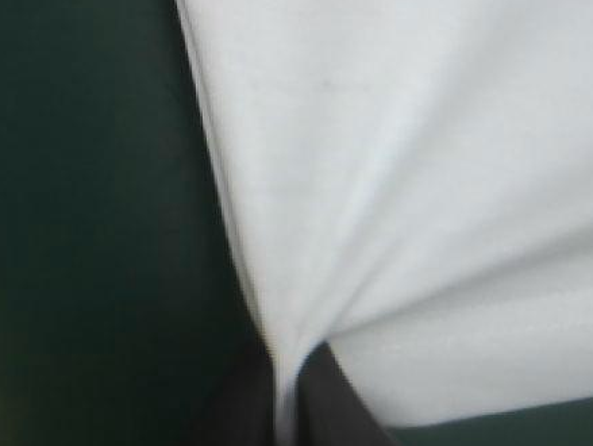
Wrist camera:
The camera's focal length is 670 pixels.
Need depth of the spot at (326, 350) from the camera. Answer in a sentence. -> The spot at (326, 350) is at a depth of 11.2 centimeters.
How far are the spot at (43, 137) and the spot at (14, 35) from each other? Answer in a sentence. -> The vector from the spot at (43, 137) to the spot at (14, 35) has a length of 3.2 centimeters.
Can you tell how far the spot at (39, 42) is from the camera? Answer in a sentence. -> The distance between the lens and the spot at (39, 42) is 19.5 centimeters.
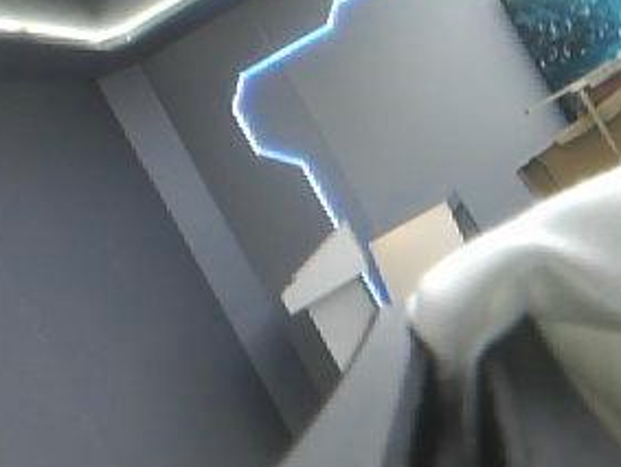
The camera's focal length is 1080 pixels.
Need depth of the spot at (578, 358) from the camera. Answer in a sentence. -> The spot at (578, 358) is at a depth of 11.9 centimeters.
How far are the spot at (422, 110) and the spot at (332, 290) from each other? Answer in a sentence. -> The vector from the spot at (422, 110) to the spot at (332, 290) has a length of 96.2 centimeters.
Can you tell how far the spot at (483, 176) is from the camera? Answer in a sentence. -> The distance between the lens and the spot at (483, 176) is 515.0 centimeters.
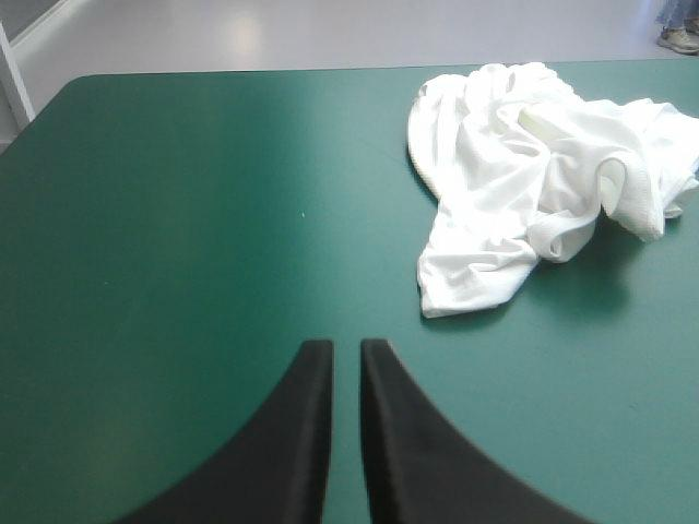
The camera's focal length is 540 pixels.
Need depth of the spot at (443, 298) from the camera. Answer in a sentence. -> The spot at (443, 298) is at a depth of 37.0 centimeters.
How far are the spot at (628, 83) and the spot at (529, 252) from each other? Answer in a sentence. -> The vector from the spot at (628, 83) to the spot at (529, 252) has a length of 41.1 centimeters.
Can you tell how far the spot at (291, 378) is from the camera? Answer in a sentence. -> The distance between the lens and the spot at (291, 378) is 9.7 centimeters.
